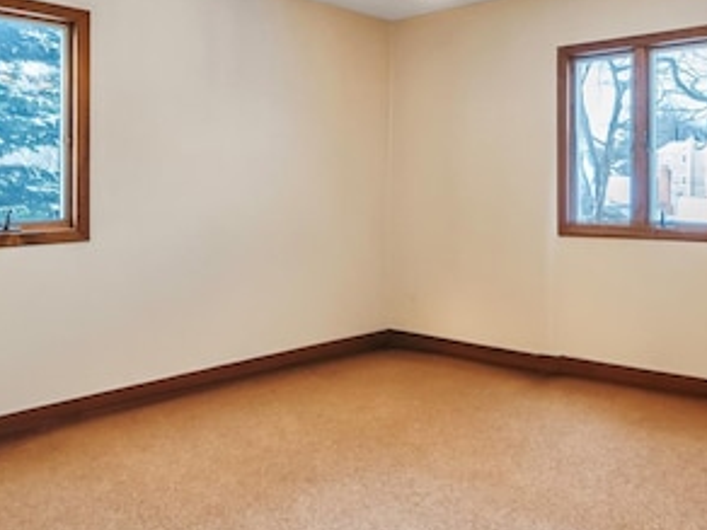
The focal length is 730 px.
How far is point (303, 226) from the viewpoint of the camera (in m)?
4.81

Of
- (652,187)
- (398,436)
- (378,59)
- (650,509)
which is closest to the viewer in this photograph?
(650,509)

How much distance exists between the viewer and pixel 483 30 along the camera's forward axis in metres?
4.69

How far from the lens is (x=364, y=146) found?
5.16m

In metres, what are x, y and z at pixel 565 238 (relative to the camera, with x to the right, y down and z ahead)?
(1.30, -0.18, 4.45)

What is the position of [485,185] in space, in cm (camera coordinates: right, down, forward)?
(88, -54, 480)

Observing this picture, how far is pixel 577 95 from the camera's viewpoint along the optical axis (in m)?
4.37

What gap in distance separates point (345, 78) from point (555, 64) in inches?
56.6

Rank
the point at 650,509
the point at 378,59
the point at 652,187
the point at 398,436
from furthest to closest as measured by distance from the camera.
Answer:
the point at 378,59
the point at 652,187
the point at 398,436
the point at 650,509

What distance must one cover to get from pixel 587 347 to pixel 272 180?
7.13 feet

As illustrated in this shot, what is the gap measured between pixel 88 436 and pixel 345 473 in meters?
1.26

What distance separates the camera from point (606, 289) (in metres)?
4.31

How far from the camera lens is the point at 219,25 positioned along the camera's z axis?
13.7 ft

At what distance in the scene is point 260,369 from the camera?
463cm

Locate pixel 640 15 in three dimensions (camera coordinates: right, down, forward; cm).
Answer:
(165, -143, 398)

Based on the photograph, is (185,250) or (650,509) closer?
(650,509)

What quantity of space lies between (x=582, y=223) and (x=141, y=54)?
2.75 meters

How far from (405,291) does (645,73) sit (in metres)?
2.24

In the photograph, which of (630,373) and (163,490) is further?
(630,373)

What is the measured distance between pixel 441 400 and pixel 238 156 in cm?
183

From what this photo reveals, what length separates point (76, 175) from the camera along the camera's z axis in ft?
12.0

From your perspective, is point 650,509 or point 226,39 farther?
point 226,39

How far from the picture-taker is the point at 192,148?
4.13 meters
